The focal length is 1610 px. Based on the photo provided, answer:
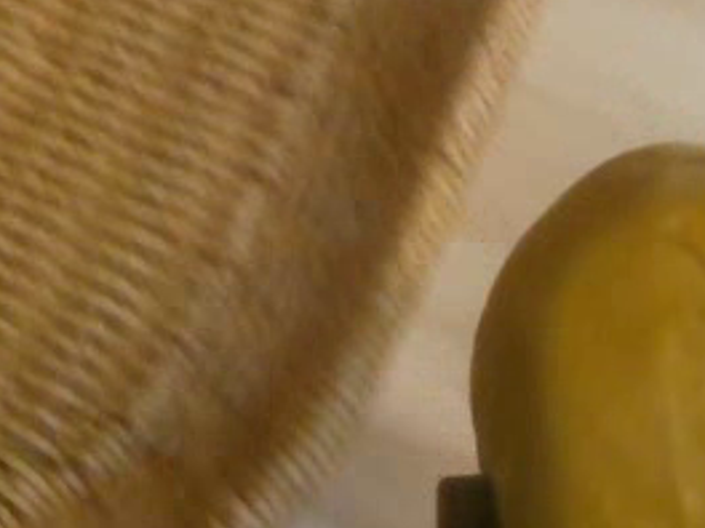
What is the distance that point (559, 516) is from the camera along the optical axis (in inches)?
5.78

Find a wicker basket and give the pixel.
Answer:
(78, 44)

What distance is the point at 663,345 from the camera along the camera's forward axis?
0.492 feet

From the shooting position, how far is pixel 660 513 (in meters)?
0.14

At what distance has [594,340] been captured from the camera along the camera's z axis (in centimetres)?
15.2

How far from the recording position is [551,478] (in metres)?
0.15

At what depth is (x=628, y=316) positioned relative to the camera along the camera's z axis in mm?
152
